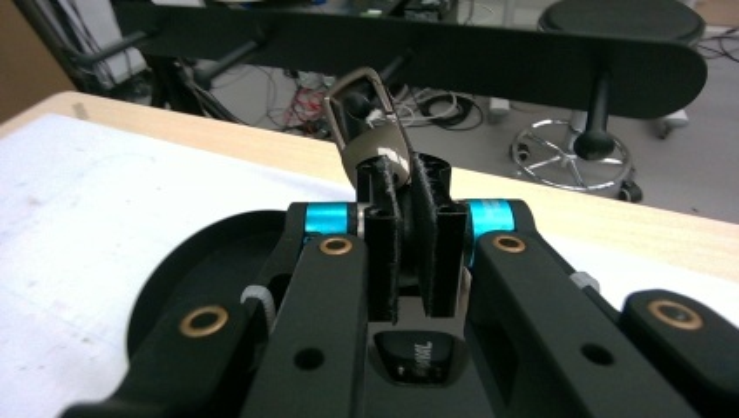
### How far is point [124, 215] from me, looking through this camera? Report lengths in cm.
36.8 centimeters from the camera.

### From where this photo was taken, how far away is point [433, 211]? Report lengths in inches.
Close to 3.5 inches.

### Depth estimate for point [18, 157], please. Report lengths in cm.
Close to 46.0 centimeters.

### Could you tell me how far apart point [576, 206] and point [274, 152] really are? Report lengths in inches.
About 12.2 inches.

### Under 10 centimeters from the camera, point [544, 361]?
Yes.

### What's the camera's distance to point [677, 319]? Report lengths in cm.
Its depth is about 5.7 centimeters.

